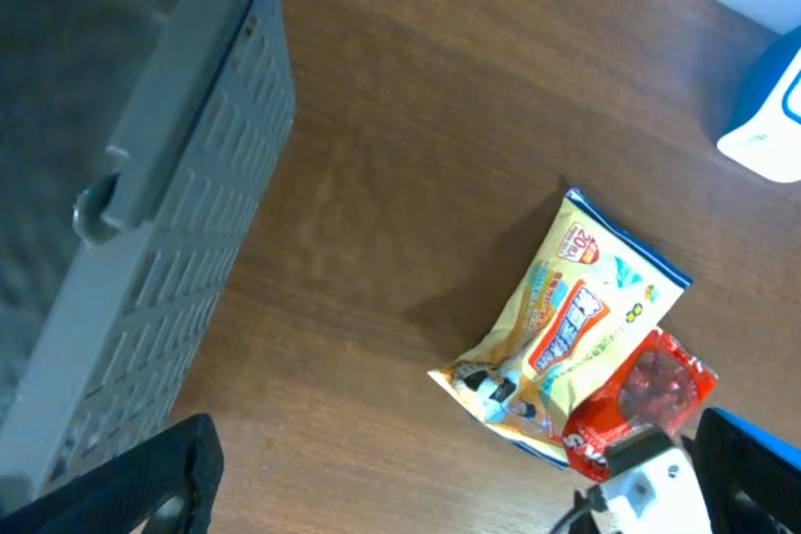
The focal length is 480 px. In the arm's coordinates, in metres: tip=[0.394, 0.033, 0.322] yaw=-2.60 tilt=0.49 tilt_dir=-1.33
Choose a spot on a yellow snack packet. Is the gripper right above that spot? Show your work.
Yellow snack packet: pixel (600, 288)
Spot straight below the gripper: (400, 310)
Offset right in the picture ≈ 0.169 m
Offset up in the picture ≈ 0.022 m
Picture right, in the arm's axes = (cos(yaw), sin(yaw)) = (cos(-2.60), sin(-2.60)) = (-0.857, -0.516)
Picture up, in the arm's axes = (-sin(yaw), cos(yaw)) = (0.516, -0.857)
Move = offset right × picture right + offset up × picture up = 0.169 × (-0.857, -0.516) + 0.022 × (0.516, -0.857) = (-0.133, -0.106) m
New position = tip + move = (0.394, 0.033) + (-0.133, -0.106) = (0.261, -0.073) m
Length of the move = √((-0.133)² + (-0.106)²) = 0.170 m
Lined up (within 0.02 m)? 0.170 ≥ 0.02, so no
